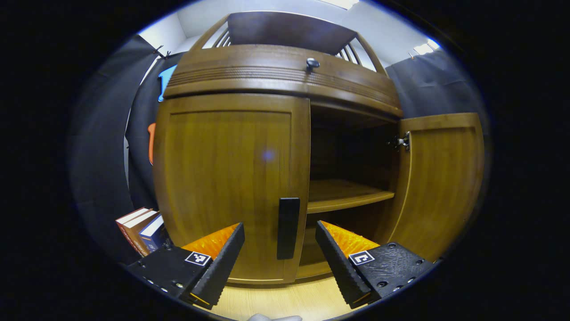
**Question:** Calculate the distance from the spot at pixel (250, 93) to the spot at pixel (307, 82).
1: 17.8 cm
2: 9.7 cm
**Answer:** 2

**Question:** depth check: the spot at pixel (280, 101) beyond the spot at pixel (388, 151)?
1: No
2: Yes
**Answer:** 1

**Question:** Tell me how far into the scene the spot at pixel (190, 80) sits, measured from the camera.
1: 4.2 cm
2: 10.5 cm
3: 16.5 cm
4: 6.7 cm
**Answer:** 3

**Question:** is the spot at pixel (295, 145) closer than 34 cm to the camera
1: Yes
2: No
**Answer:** 1

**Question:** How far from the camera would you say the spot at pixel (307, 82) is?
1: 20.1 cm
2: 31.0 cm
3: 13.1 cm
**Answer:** 1

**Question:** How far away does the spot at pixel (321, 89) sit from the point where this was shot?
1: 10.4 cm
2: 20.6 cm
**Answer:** 2

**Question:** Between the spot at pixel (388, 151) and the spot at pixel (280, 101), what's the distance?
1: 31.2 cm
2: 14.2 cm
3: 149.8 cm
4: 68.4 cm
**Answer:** 1

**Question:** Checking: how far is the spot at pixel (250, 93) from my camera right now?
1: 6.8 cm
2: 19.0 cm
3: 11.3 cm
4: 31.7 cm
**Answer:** 2

